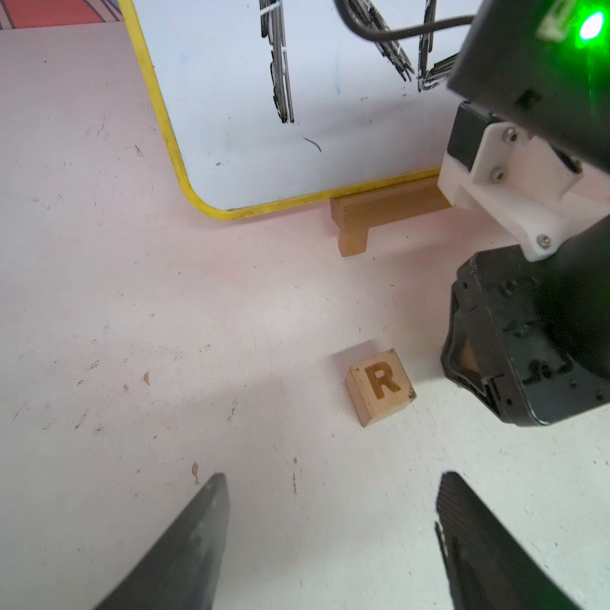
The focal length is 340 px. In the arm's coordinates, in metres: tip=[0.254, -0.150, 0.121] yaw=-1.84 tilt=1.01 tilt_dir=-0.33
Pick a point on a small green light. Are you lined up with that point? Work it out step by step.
Small green light: pixel (591, 28)
Going straight down, the gripper lands at: (314, 505)
Gap right in the image ≈ 0.041 m
Gap up in the image ≈ 0.067 m
Image right, in the arm's axes = (cos(yaw), sin(yaw)) = (cos(-1.84), sin(-1.84)) = (-0.266, -0.964)
Image up, in the arm's axes = (-sin(yaw), cos(yaw)) = (0.964, -0.266)
Move = gap right * image right + gap up * image up = 0.041 * (-0.266, -0.964) + 0.067 * (0.964, -0.266) = (0.054, -0.057) m
New position = tip + move = (0.254, -0.150) + (0.054, -0.057) = (0.308, -0.207) m
Length of the move = sqrt(0.054^2 + (-0.057)^2) = 0.079 m
Lined up (within 0.02 m)? 0.079 >= 0.02, so no
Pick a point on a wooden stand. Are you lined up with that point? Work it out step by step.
Wooden stand: pixel (380, 206)
Going straight down, the gripper lands at: (314, 505)
Gap right in the image ≈ 0.035 m
Gap up in the image ≈ 0.152 m
Image right, in the arm's axes = (cos(yaw), sin(yaw)) = (cos(-1.84), sin(-1.84)) = (-0.266, -0.964)
Image up, in the arm's axes = (-sin(yaw), cos(yaw)) = (0.964, -0.266)
Move = gap right * image right + gap up * image up = 0.035 * (-0.266, -0.964) + 0.152 * (0.964, -0.266) = (0.137, -0.074) m
New position = tip + move = (0.254, -0.150) + (0.137, -0.074) = (0.391, -0.224) m
Length of the move = sqrt(0.137^2 + (-0.074)^2) = 0.156 m
Lined up (within 0.02 m)? 0.156 >= 0.02, so no
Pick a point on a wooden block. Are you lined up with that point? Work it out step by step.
Wooden block: pixel (377, 382)
Going straight down, the gripper lands at: (314, 505)
Gap right in the image ≈ 0.032 m
Gap up in the image ≈ 0.056 m
Image right, in the arm's axes = (cos(yaw), sin(yaw)) = (cos(-1.84), sin(-1.84)) = (-0.266, -0.964)
Image up, in the arm's axes = (-sin(yaw), cos(yaw)) = (0.964, -0.266)
Move = gap right * image right + gap up * image up = 0.032 * (-0.266, -0.964) + 0.056 * (0.964, -0.266) = (0.045, -0.046) m
New position = tip + move = (0.254, -0.150) + (0.045, -0.046) = (0.299, -0.196) m
Length of the move = sqrt(0.045^2 + (-0.046)^2) = 0.064 m
Lined up (within 0.02 m)? 0.064 >= 0.02, so no
